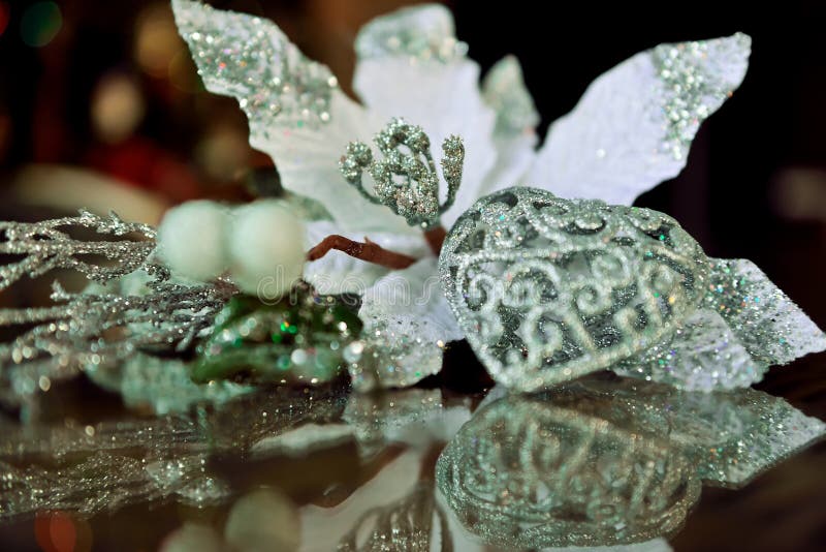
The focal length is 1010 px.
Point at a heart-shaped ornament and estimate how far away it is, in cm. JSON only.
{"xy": [567, 284], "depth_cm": 21.2}
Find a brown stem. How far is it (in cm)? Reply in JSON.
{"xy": [360, 252], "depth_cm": 23.4}
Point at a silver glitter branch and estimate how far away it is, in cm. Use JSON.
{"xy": [406, 172], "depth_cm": 23.2}
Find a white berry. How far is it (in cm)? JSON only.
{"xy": [265, 249], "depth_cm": 21.5}
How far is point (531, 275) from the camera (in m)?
0.215
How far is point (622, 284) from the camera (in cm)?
21.0
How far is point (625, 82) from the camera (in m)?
0.265
